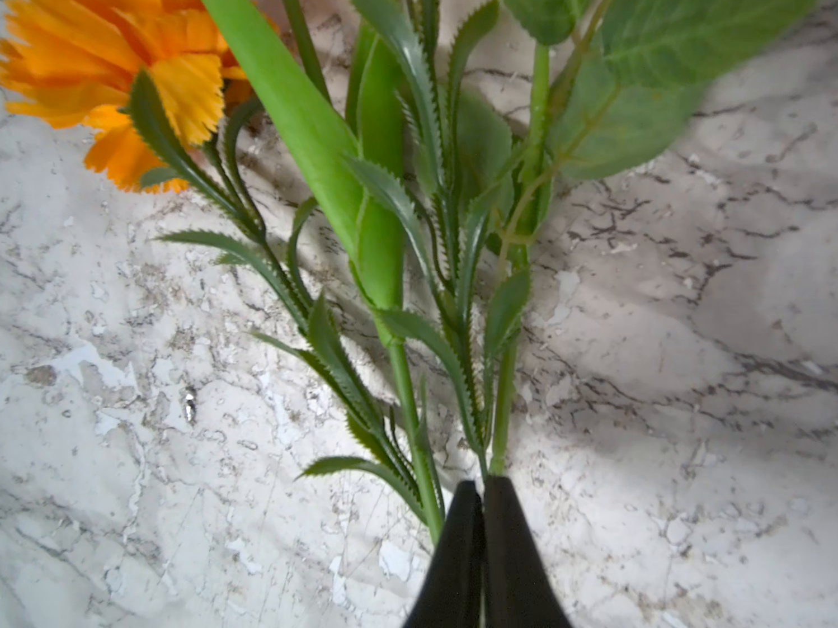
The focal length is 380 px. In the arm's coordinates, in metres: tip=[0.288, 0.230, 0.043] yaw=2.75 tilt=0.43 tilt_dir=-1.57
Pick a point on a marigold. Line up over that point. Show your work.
Marigold: pixel (99, 23)
Going straight down, the gripper lands at: (491, 448)
Gap right in the picture ~ -0.098 m
Gap up in the picture ~ 0.114 m
Picture right, in the arm's axes = (cos(yaw), sin(yaw)) = (cos(2.75), sin(2.75)) = (-0.924, 0.382)
Picture up, in the arm's axes = (-sin(yaw), cos(yaw)) = (-0.382, -0.924)
Move = gap right * picture right + gap up * picture up = -0.098 * (-0.924, 0.382) + 0.114 * (-0.382, -0.924) = (0.047, -0.143) m
New position = tip + move = (0.288, 0.230) + (0.047, -0.143) = (0.335, 0.087) m
Length of the move = sqrt(0.047**2 + (-0.143)**2) = 0.151 m
Lined up before moving (within 0.02 m)? 0.151 >= 0.02, so no
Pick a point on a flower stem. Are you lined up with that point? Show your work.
Flower stem: pixel (398, 354)
Going straight down, the gripper lands at: (491, 448)
Gap right in the picture ~ -0.029 m
Gap up in the picture ~ 0.030 m
Picture right, in the arm's axes = (cos(yaw), sin(yaw)) = (cos(2.75), sin(2.75)) = (-0.924, 0.382)
Picture up, in the arm's axes = (-sin(yaw), cos(yaw)) = (-0.382, -0.924)
Move = gap right * picture right + gap up * picture up = -0.029 * (-0.924, 0.382) + 0.030 * (-0.382, -0.924) = (0.015, -0.039) m
New position = tip + move = (0.288, 0.230) + (0.015, -0.039) = (0.303, 0.191) m
Length of the move = sqrt(0.015**2 + (-0.039)**2) = 0.042 m
Lined up (within 0.02 m)? 0.042 >= 0.02, so no
